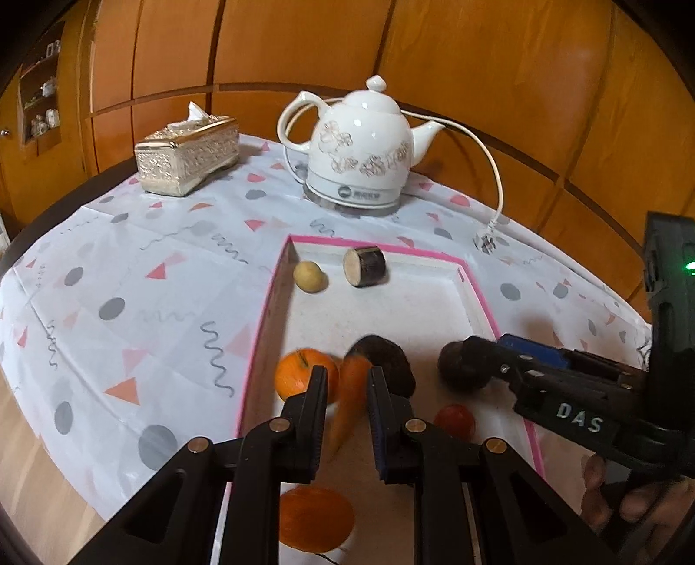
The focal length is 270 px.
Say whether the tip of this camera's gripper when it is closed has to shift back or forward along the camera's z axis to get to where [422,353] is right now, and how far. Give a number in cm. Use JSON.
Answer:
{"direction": "forward", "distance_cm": 7.6}

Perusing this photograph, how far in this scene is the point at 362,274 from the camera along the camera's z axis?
22.8cm

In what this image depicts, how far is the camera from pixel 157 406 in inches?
5.34

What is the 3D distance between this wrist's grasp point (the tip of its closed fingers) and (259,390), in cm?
6.2

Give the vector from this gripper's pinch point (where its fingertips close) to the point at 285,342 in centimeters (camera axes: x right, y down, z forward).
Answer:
(-4.4, -0.6, 6.2)

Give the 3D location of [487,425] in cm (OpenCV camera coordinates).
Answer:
(10.7, 9.2, 16.6)

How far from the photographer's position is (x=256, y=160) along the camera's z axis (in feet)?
1.428

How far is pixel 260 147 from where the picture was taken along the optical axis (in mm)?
462

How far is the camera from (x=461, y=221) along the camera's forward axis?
40.8 cm

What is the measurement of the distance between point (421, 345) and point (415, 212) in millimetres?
254

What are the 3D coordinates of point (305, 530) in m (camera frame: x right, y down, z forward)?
(-0.017, 0.098, 0.084)

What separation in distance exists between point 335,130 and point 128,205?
33.5 cm

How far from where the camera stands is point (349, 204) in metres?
0.339

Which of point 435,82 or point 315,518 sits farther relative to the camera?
point 435,82

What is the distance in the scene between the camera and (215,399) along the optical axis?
0.499 feet

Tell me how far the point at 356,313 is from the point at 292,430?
6.15 inches

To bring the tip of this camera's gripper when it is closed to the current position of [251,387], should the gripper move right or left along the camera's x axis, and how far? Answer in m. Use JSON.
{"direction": "left", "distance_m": 0.053}

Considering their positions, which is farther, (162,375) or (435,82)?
(435,82)

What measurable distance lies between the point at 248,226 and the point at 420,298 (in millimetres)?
207

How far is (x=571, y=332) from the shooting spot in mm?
278

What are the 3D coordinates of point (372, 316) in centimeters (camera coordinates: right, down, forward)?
(2.3, 1.1, 22.5)

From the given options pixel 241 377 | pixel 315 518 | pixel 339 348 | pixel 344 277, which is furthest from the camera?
pixel 344 277

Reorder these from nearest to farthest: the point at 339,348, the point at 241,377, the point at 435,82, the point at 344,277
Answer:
the point at 241,377, the point at 339,348, the point at 344,277, the point at 435,82

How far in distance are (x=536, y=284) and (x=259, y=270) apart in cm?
36.8

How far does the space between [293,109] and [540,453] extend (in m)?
0.448

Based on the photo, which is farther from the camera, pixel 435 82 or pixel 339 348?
pixel 435 82

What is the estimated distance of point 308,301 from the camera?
0.225 metres
